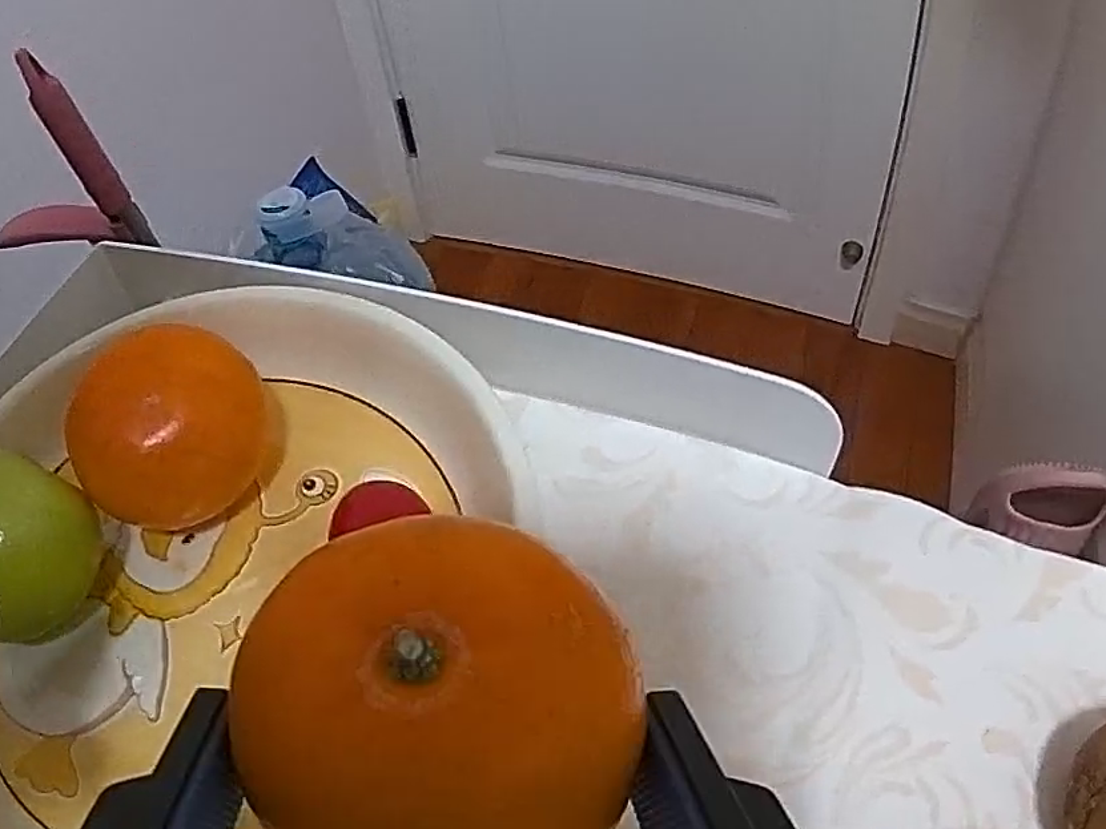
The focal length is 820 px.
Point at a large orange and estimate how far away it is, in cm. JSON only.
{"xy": [431, 689], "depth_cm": 9.2}
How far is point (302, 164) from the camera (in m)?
1.123
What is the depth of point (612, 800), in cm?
9.8
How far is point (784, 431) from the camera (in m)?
0.213
